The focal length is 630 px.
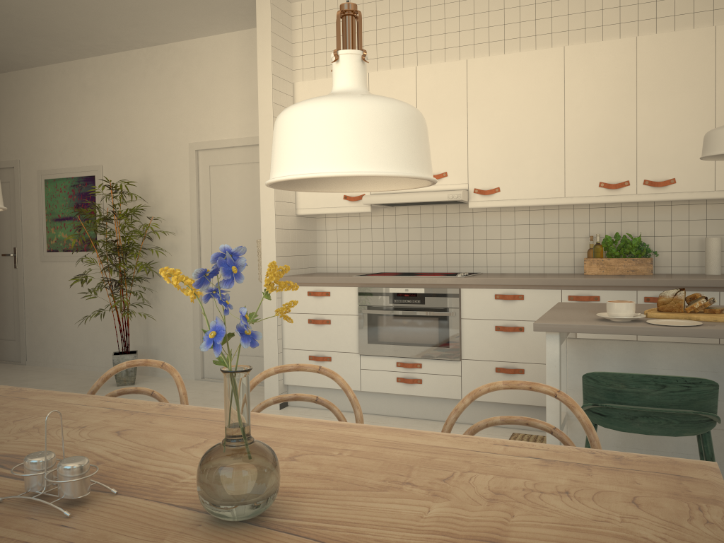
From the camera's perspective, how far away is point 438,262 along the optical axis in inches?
178

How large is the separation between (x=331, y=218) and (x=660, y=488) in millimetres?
3990

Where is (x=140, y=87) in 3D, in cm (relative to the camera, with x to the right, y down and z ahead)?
(-196, -158, 553)

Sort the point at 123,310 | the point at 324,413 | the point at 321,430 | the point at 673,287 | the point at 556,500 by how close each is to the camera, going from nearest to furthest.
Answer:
the point at 556,500 → the point at 321,430 → the point at 673,287 → the point at 324,413 → the point at 123,310

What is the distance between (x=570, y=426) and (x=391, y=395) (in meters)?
1.78

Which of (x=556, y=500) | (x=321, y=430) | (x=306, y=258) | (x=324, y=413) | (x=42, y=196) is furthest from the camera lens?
(x=42, y=196)

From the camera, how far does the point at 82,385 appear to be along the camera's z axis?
17.3ft

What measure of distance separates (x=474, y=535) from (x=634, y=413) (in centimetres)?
124

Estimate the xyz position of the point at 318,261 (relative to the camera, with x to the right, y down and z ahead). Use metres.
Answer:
(-0.34, -0.04, 4.89)

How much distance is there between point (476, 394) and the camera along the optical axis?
1.44 metres

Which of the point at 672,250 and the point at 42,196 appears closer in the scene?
the point at 672,250

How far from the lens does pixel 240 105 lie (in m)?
5.13

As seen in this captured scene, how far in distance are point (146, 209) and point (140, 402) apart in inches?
170

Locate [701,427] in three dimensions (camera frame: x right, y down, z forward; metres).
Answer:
(0.99, 0.47, 1.83)

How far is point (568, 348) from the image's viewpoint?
250 cm

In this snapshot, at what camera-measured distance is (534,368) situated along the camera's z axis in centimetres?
372

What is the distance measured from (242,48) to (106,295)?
2.56 m

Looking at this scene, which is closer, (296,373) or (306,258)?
(296,373)

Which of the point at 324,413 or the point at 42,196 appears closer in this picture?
the point at 324,413

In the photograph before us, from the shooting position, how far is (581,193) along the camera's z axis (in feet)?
12.4

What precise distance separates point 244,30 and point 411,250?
229 cm

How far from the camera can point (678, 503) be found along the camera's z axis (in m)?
0.91

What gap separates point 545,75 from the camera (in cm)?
385
